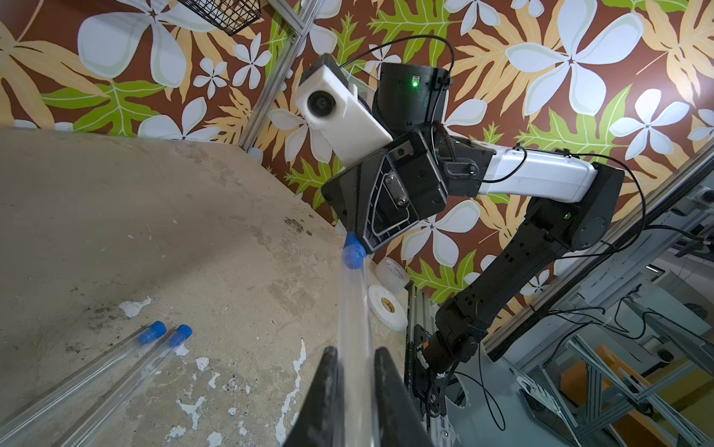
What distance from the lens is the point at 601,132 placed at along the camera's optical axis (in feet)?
2.059

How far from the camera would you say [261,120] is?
84.6 centimetres

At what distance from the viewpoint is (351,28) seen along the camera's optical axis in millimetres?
729

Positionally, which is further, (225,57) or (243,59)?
(243,59)

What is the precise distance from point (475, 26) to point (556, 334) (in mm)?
846

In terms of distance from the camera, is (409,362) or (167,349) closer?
(167,349)

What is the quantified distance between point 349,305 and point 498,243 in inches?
29.88

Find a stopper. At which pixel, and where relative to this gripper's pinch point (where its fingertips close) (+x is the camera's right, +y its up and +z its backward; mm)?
(354, 253), offset (-1, 34, -43)

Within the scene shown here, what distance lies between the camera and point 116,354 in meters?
0.243

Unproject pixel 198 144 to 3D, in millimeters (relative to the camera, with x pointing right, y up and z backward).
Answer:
(-412, 186, -655)

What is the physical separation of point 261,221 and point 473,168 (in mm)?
453

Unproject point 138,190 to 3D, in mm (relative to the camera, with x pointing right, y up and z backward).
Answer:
(-360, 47, -415)

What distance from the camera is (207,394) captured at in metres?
0.265

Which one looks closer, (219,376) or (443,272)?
(219,376)

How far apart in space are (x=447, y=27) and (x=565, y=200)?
21.56 inches

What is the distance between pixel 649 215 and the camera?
2.042 ft

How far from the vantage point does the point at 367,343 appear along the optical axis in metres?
0.094

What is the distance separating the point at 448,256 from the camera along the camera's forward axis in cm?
78.6
